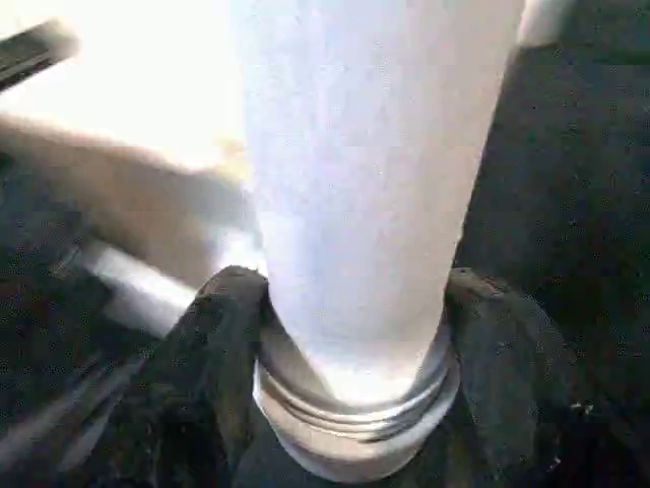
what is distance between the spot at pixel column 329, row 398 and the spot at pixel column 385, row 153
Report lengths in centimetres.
5.7 cm.
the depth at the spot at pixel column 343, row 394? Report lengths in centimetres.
8.6 cm.
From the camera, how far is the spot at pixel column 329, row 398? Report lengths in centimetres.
8.7 cm.
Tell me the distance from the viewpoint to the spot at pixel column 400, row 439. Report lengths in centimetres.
9.1 cm.
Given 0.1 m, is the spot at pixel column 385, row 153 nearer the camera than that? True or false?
True.
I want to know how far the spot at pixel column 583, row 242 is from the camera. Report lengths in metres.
0.182 m.
